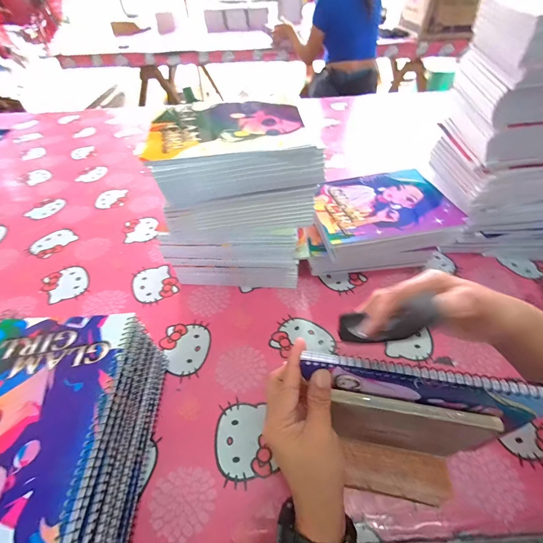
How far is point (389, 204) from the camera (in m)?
0.454
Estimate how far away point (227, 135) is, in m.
0.366
